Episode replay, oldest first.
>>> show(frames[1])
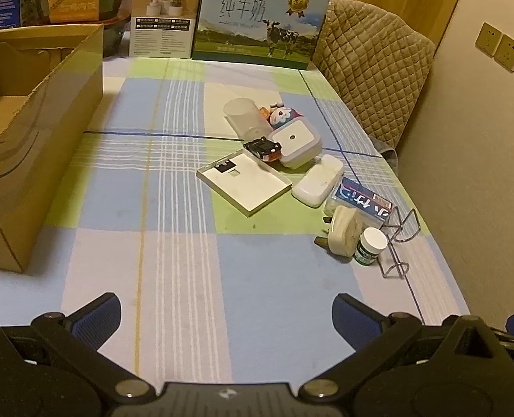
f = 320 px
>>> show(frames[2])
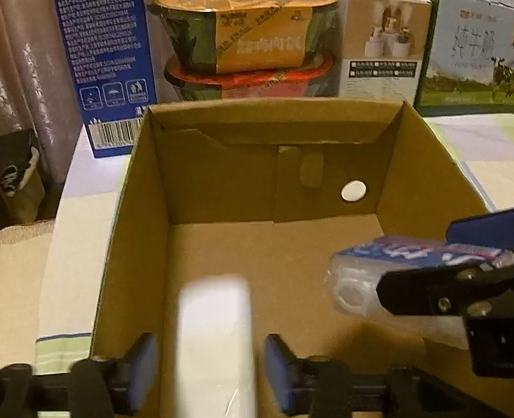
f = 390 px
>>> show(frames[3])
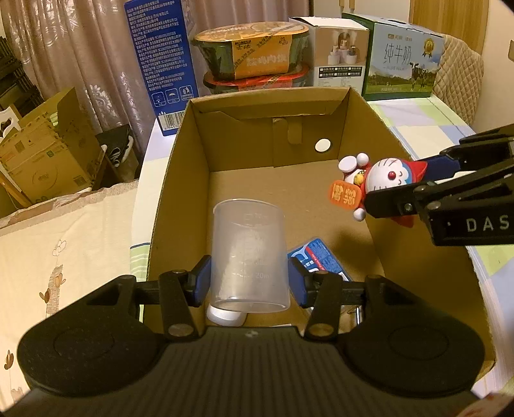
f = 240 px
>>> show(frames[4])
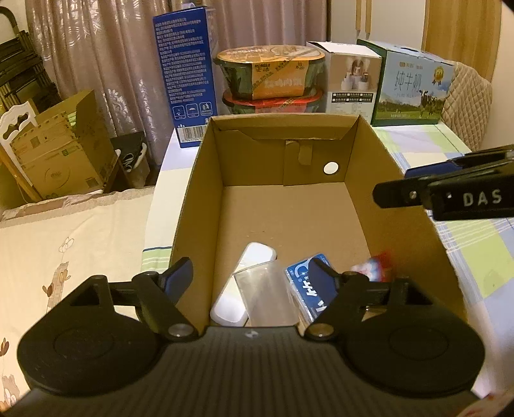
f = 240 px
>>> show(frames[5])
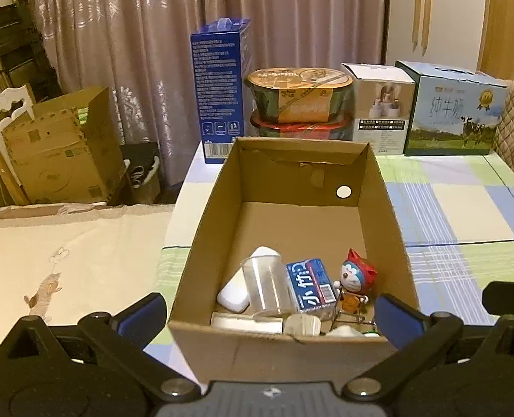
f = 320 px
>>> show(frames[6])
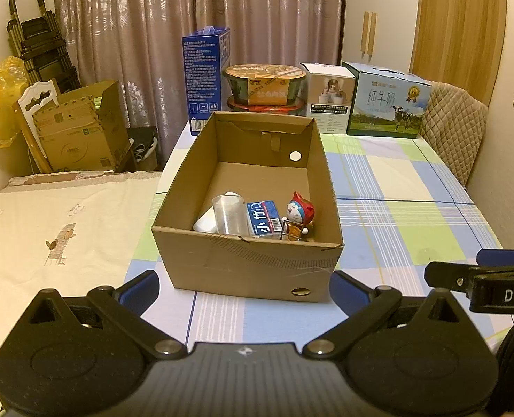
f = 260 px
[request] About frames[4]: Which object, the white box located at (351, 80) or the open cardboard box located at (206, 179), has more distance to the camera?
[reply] the white box
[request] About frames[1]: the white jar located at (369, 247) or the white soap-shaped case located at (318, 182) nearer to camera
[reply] the white jar
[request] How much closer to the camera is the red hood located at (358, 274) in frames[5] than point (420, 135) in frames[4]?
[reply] 5.4 inches
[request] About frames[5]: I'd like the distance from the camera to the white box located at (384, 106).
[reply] 23.7 inches
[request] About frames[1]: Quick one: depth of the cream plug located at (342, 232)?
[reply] 12.7 inches
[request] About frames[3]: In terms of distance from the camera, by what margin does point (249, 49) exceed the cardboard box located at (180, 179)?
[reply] 4.5 inches
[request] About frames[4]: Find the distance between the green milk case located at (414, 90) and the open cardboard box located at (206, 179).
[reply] 21.6 inches
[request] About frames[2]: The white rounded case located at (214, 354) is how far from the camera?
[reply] 9.9 inches
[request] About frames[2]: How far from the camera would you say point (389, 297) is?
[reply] 5.6 inches
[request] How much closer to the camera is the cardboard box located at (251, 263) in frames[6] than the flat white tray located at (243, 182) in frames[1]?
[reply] 4.3 inches
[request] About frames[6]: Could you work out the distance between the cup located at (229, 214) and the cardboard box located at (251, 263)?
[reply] 6.1 inches
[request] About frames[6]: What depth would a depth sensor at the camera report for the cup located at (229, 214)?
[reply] 17.0 inches
